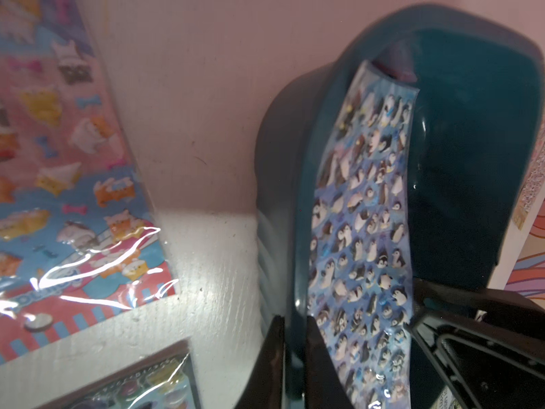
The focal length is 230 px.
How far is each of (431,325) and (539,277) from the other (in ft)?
2.097

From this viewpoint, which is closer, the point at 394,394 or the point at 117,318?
the point at 117,318

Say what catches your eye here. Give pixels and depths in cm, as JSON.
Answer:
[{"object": "storage box", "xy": [465, 149], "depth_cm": 13.3}]

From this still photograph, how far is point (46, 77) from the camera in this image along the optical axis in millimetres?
79

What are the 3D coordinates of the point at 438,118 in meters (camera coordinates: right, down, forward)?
(0.106, -0.051, 0.136)

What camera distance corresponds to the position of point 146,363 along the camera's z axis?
0.126 meters

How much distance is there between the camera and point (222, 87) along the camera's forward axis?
0.334 feet

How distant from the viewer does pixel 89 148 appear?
8.9 centimetres

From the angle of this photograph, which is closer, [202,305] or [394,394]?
[202,305]

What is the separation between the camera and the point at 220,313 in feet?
0.453

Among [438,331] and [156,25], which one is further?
[438,331]

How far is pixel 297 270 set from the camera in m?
0.072

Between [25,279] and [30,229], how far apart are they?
0.019 m

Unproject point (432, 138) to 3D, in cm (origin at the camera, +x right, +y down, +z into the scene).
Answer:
(11.0, -4.2, 14.7)

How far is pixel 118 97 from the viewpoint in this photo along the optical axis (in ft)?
0.290

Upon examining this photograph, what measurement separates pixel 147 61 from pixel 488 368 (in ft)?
0.693

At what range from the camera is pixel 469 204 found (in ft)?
0.464

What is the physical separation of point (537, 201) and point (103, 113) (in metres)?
0.667
